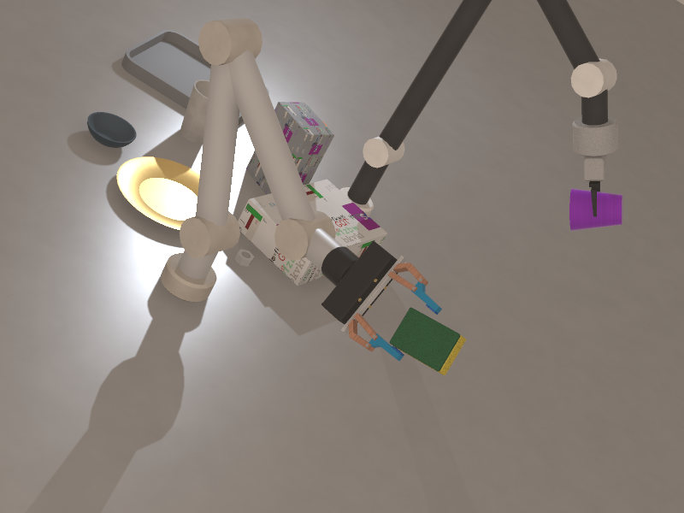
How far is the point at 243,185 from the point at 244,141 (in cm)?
15.3

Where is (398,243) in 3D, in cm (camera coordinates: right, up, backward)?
(10.3, 2.4, -222.3)

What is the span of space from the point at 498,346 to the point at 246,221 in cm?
48.6

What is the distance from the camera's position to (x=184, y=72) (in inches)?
93.14

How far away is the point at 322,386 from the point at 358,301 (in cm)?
20.7

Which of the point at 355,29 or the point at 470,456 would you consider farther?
the point at 355,29

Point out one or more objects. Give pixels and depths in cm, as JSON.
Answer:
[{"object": "bowl", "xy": [110, 129], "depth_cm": 208.2}, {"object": "cup", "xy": [585, 212], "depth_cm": 194.1}]

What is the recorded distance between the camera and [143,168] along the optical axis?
202.4cm

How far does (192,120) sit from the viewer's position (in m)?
2.16

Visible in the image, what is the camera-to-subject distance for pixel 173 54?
7.885 ft

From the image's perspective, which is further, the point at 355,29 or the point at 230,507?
the point at 355,29

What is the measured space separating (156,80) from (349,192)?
420 mm

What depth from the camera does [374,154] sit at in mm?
2135

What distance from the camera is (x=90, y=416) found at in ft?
5.07

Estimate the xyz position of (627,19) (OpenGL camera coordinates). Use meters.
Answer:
(0.946, 0.785, -4.012)

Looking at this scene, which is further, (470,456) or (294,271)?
(294,271)

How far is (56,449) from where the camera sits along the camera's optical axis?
4.851 ft

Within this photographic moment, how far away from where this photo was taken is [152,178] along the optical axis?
79.77 inches
